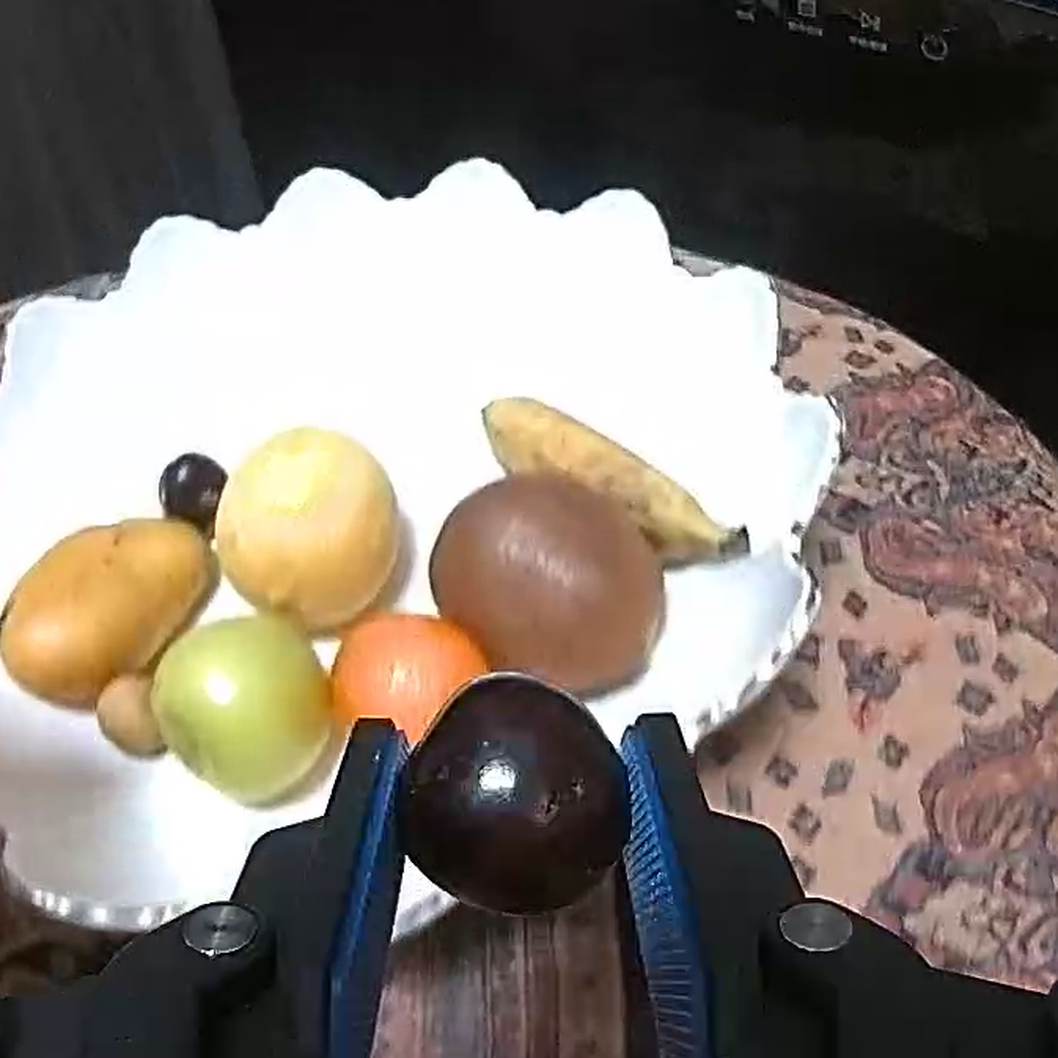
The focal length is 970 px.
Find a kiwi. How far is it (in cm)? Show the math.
Location: (546, 580)
Edge pixels: (438, 536), (665, 619)
Apparent span = sqrt((665 - 438)**2 + (619 - 536)**2) = 242 px
Actual span ~ 6.4 cm
Distance = focal length * actual span / apparent span = 970 * 6.4 / 242 = 25.7 cm
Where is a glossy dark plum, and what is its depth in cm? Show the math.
Location: (514, 796)
Edge pixels: (426, 731), (605, 870)
Apparent span = sqrt((605 - 426)**2 + (870 - 731)**2) = 227 px
Actual span ~ 2.7 cm
Distance = focal length * actual span / apparent span = 970 * 2.7 / 227 = 11.5 cm
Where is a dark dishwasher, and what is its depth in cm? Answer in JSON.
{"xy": [734, 85], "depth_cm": 39.5}
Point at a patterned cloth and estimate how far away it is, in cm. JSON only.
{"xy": [970, 667], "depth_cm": 26.4}
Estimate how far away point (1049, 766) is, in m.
0.238
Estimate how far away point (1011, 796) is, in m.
0.234
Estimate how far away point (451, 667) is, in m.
0.231
